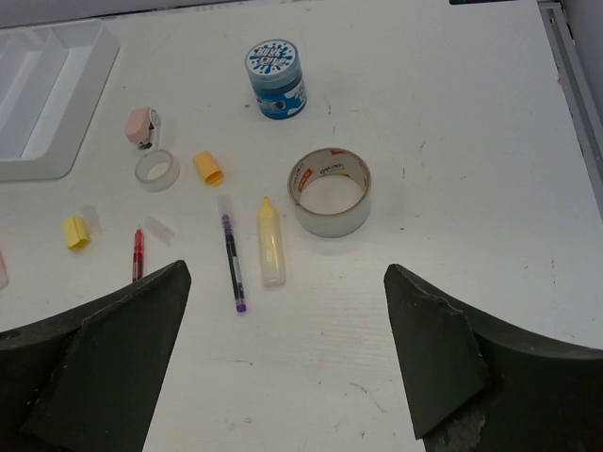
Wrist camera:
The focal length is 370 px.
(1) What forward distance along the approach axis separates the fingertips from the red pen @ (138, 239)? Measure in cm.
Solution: Still 17.6 centimeters.
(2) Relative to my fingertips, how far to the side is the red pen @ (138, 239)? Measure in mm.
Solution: About 181 millimeters to the left.
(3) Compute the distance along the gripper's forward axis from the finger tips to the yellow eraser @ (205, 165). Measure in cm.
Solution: About 25.6 centimeters along the axis.
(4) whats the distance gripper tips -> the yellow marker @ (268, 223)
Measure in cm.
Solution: The yellow marker @ (268, 223) is 25.1 centimeters away.
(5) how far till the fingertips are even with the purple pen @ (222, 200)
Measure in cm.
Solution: Roughly 22.0 centimeters ahead of the tips.
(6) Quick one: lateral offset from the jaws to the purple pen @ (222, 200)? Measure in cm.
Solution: 8.8 centimeters to the left.
